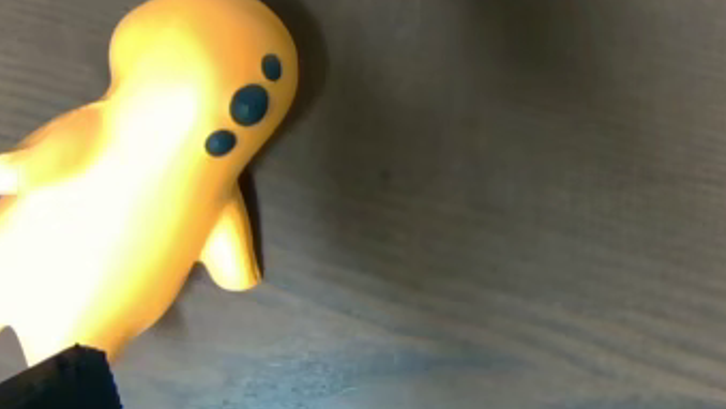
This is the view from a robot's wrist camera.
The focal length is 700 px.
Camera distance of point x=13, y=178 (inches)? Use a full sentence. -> The estimated depth of point x=13, y=178 from the camera is 8.0 inches.
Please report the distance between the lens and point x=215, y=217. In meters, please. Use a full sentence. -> Point x=215, y=217 lies at roughly 0.245 meters from the camera.
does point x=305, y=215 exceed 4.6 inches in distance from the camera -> yes
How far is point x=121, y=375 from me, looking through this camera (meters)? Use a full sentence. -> Looking through the camera, point x=121, y=375 is about 0.273 meters away.
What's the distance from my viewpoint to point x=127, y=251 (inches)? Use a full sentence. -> Measured from the camera, point x=127, y=251 is 8.8 inches away.
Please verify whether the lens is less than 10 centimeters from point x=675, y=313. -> no
